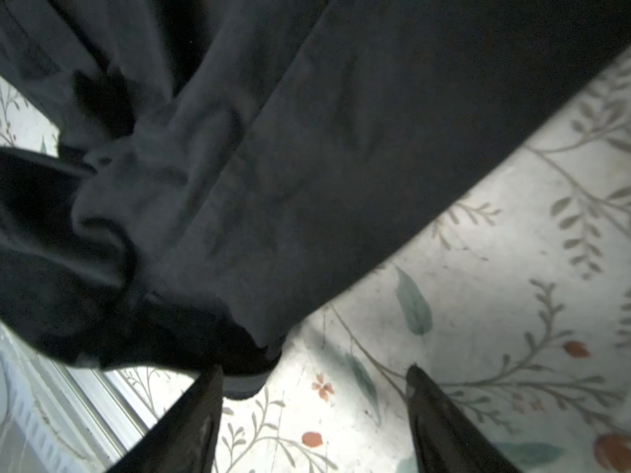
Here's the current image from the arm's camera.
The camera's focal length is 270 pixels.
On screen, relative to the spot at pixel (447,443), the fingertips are higher.
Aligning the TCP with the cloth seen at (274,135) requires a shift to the left.
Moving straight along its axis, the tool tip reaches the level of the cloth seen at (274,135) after 4 cm.
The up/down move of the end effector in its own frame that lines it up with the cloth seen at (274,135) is 7 cm up.
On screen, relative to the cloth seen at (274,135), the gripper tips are lower.
